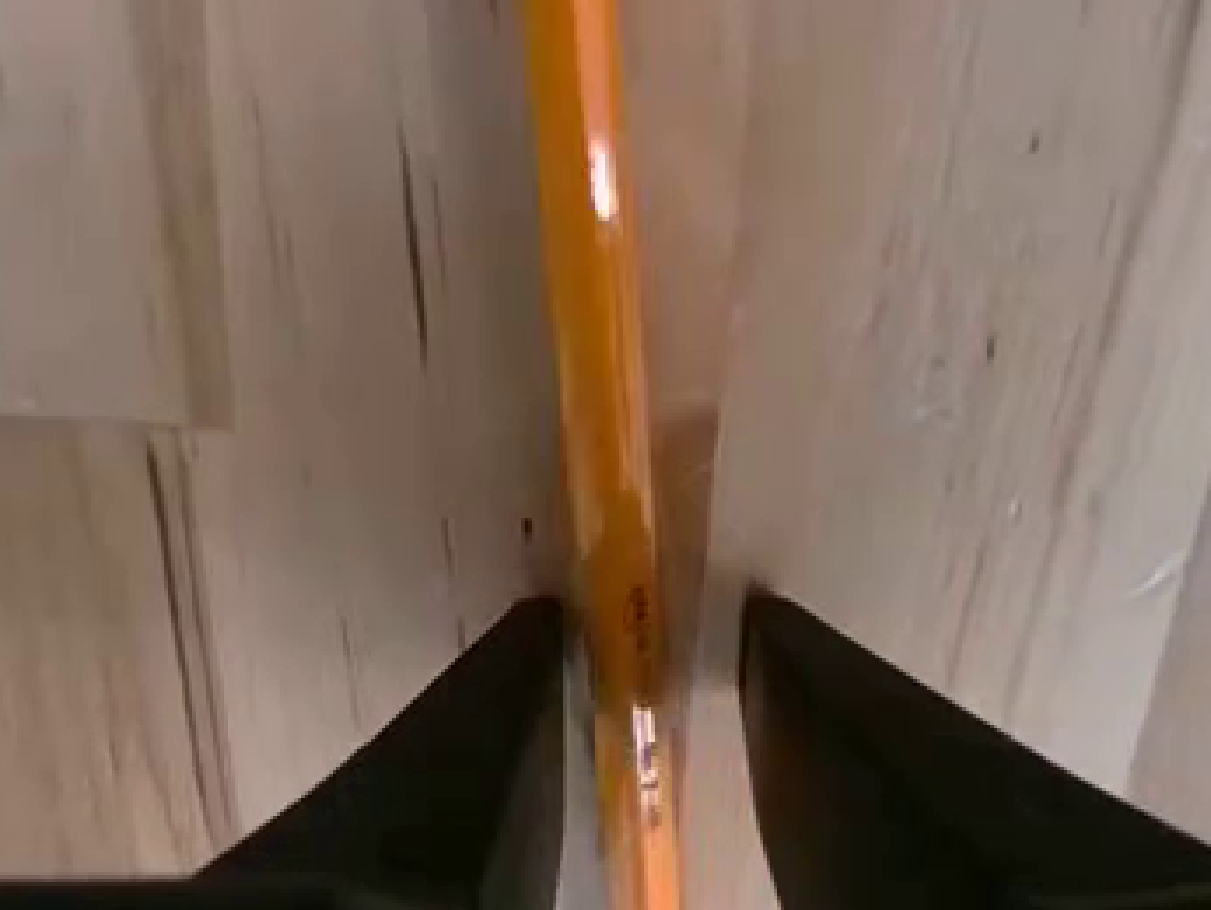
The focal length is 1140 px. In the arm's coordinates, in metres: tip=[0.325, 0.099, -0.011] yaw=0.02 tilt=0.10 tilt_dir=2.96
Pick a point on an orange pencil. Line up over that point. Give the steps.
Orange pencil: at (593, 344)
Where the gripper would land: (669, 647)
Gap right in the image: about -0.007 m
Gap up in the image: about 0.031 m
Image right, in the arm's axes = (cos(yaw), sin(yaw)) = (cos(0.02), sin(0.02)) = (1.000, 0.020)
Image up, in the arm's axes = (-sin(yaw), cos(yaw)) = (-0.020, 1.000)
Move = gap right * image right + gap up * image up = -0.007 * (1.000, 0.020) + 0.031 * (-0.020, 1.000) = (-0.008, 0.031) m
Target = tip + move = (0.325, 0.099) + (-0.008, 0.031) = (0.317, 0.130) m
Distance to move = sqrt((-0.008)^2 + 0.031^2) = 0.032 m
Lined up to begin with (within 0.02 m)? 0.032 >= 0.02, so no
